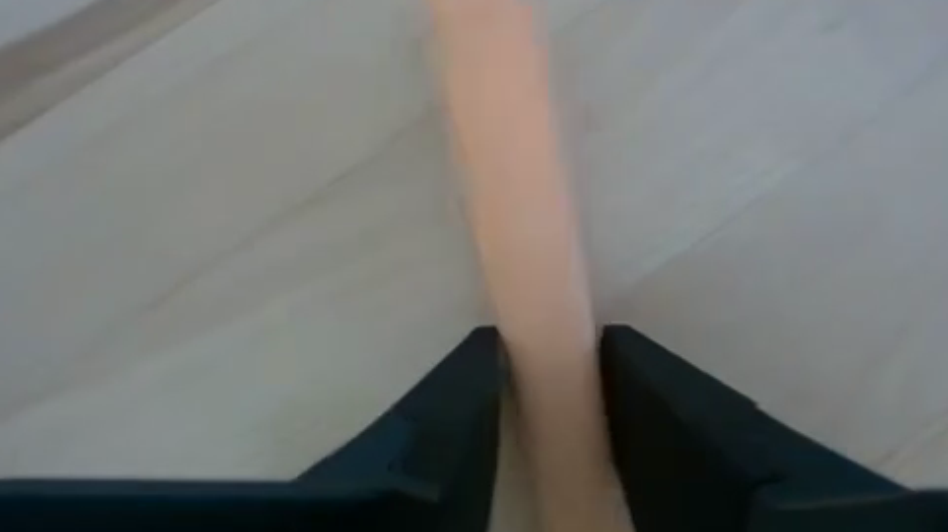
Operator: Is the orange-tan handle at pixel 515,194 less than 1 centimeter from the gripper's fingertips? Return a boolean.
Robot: false
